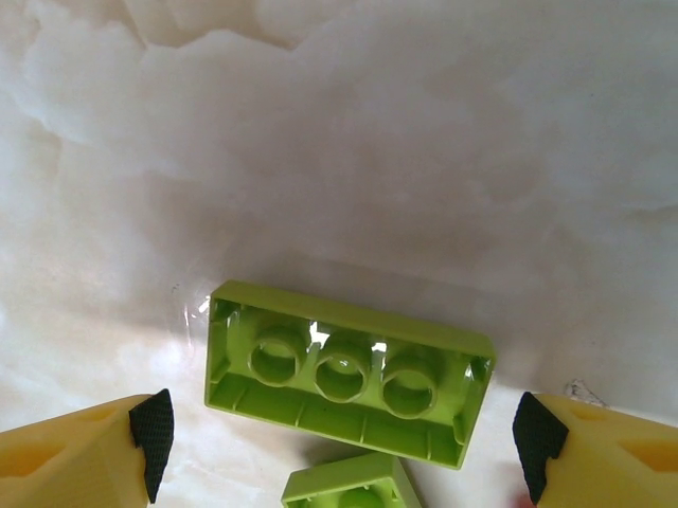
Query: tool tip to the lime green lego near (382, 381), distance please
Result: approx 0.5 inches
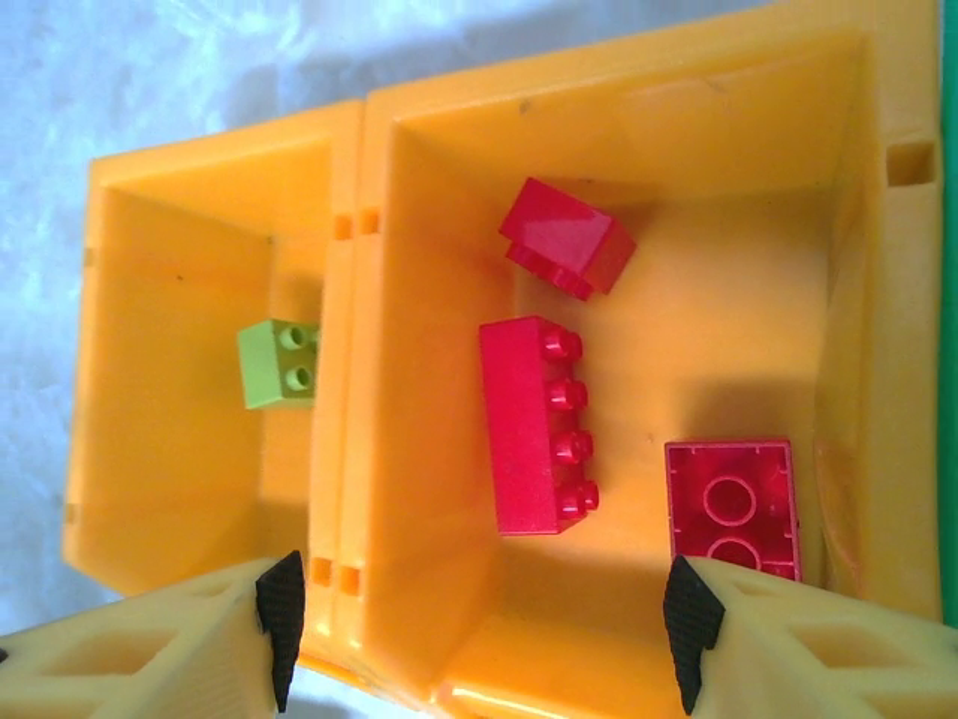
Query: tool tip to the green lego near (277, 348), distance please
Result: approx 6.0 inches
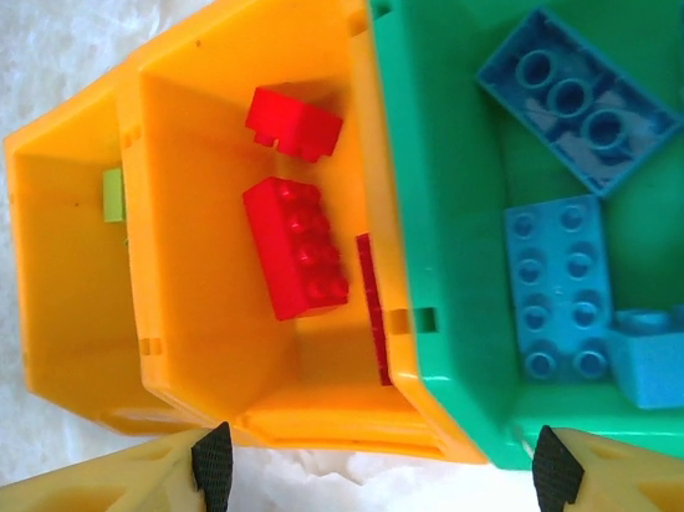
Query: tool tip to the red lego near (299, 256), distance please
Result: approx 5.4 inches
